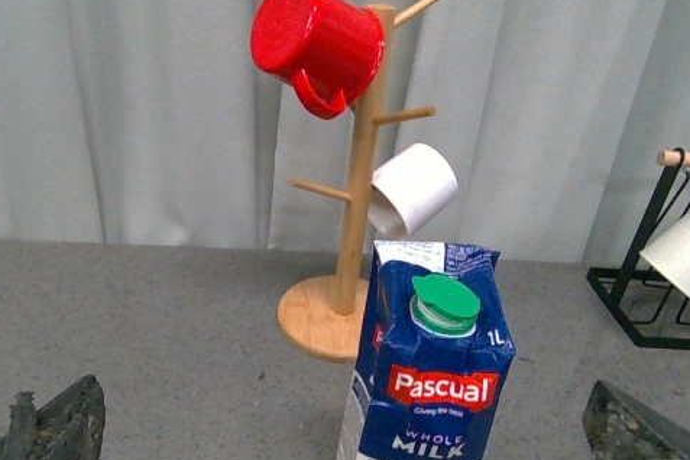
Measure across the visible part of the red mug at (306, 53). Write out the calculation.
True span ≈ 6.9 cm
Endpoints: (283, 80), (349, 4)
Apparent span = √((349 − 283)² + (80 − 4)²) = 101 px
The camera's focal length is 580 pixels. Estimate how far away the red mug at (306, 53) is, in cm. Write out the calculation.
Depth = focal length × true span / apparent span = 580 × 6.9 / 101 = 39.6 cm
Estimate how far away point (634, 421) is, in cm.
8.6
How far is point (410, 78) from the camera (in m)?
0.581
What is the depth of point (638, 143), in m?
0.658
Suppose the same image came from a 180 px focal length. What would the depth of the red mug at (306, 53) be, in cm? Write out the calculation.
Depth = focal length × true span / apparent span = 180 × 6.9 / 101 = 12.3 cm
